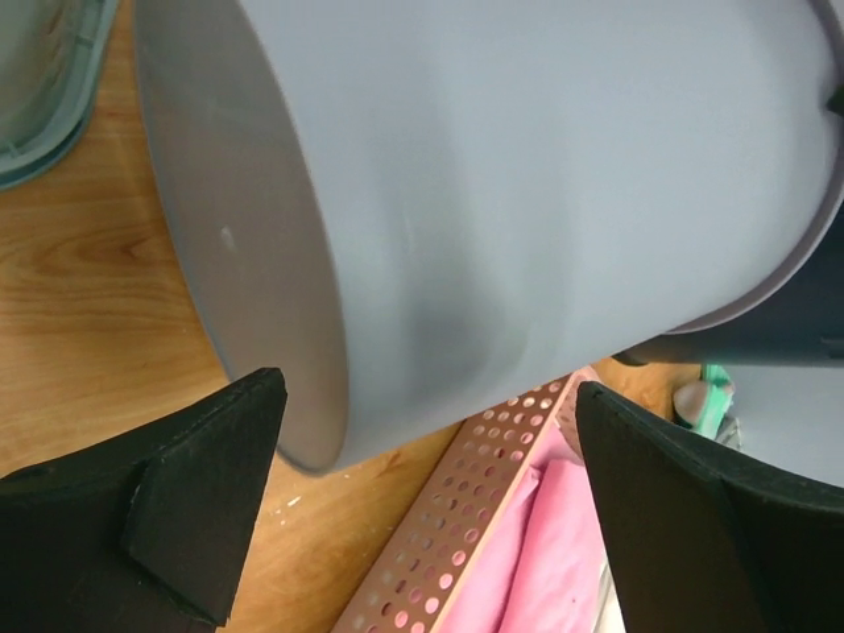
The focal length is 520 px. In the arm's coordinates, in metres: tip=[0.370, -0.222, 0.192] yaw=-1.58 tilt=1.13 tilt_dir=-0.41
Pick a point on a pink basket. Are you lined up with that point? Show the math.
Pink basket: pixel (409, 590)
Where the gripper would land if it went straight down: (226, 375)
Offset right in the picture ≈ 0.100 m
Offset up in the picture ≈ -0.125 m
Picture right, in the arm's axes = (cos(yaw), sin(yaw)) = (cos(-1.58), sin(-1.58)) = (-0.009, -1.000)
Picture up, in the arm's axes = (-sin(yaw), cos(yaw)) = (1.000, -0.009)
Move = offset right × picture right + offset up × picture up = 0.100 × (-0.009, -1.000) + (-0.125) × (1.000, -0.009) = (-0.126, -0.099) m
Target = tip + move = (0.370, -0.222) + (-0.126, -0.099) = (0.244, -0.321) m
Distance to move = √((-0.126)² + (-0.099)²) = 0.160 m
Lined up (within 0.02 m)? 0.160 ≥ 0.02, so no
